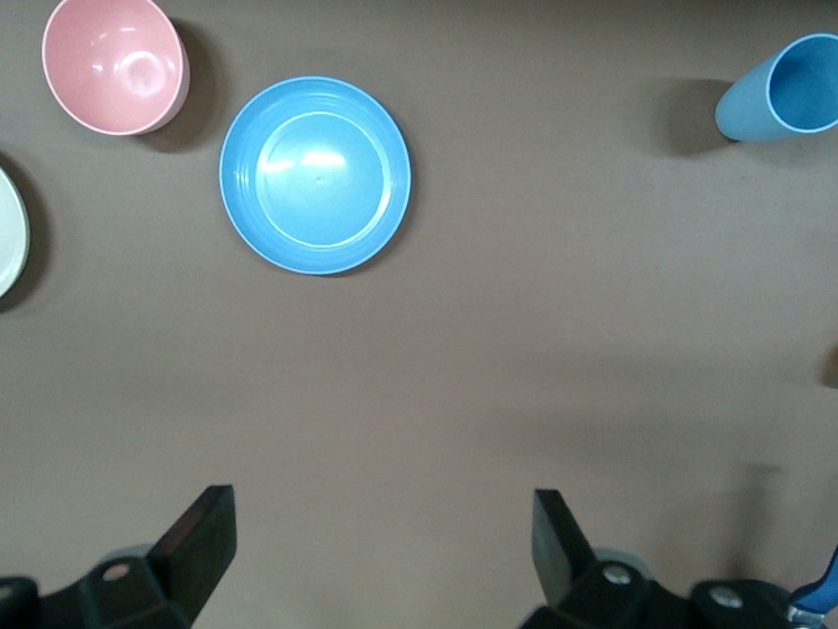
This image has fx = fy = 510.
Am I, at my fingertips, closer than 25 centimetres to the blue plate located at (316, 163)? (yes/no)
no
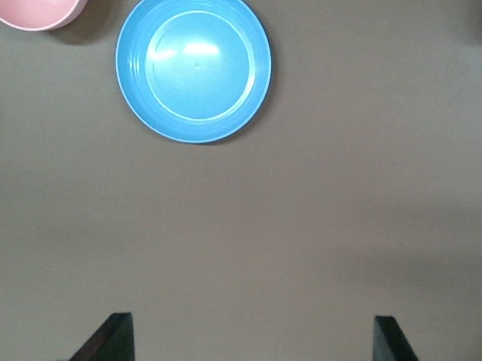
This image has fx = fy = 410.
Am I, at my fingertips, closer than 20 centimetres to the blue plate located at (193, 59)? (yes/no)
no
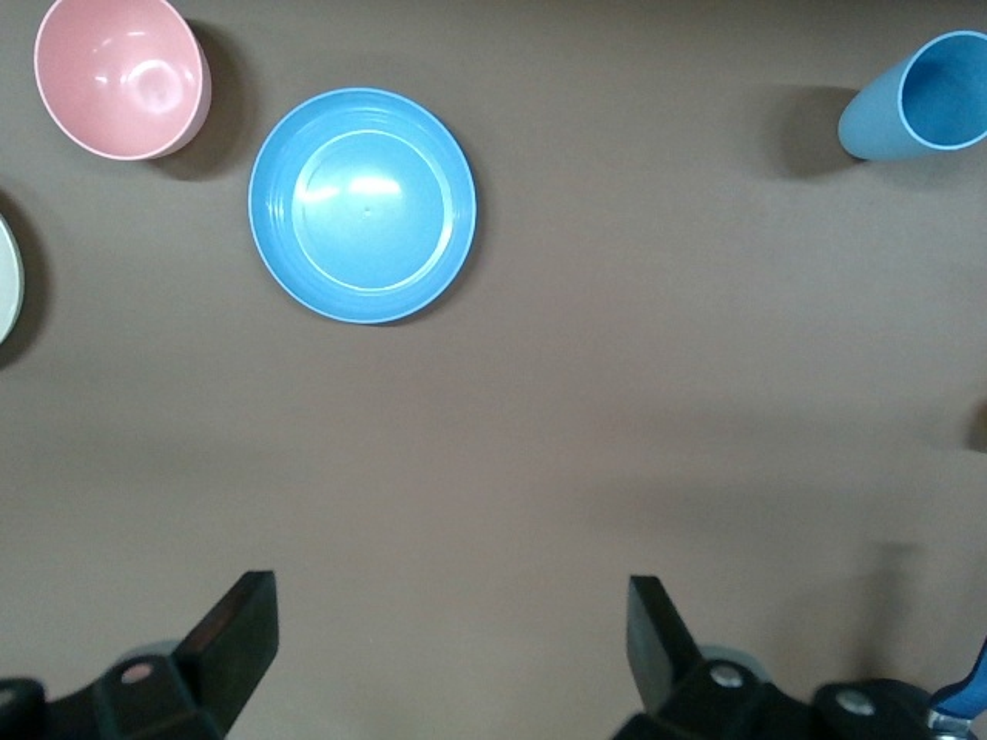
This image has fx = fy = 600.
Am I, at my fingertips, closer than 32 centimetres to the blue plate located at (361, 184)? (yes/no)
no
